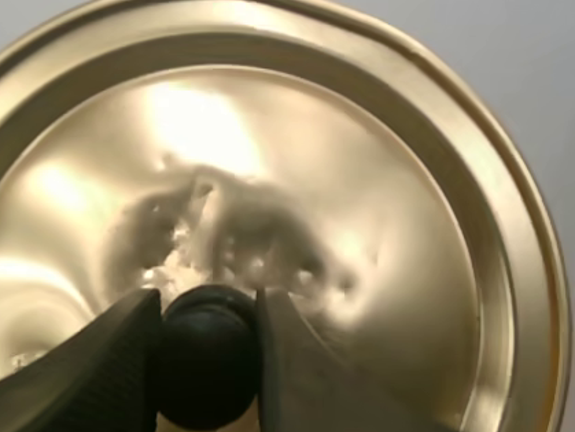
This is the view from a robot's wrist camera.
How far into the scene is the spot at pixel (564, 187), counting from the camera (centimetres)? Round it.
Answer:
Approximately 45 centimetres.
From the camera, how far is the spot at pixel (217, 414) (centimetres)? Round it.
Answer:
Depth: 11 centimetres.
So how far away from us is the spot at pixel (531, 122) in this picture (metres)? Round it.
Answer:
Its depth is about 0.41 metres.
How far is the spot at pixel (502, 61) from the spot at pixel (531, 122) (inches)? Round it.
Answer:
It's about 2 inches.
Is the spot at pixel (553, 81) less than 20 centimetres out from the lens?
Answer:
no
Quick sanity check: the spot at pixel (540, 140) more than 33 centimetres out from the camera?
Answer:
yes
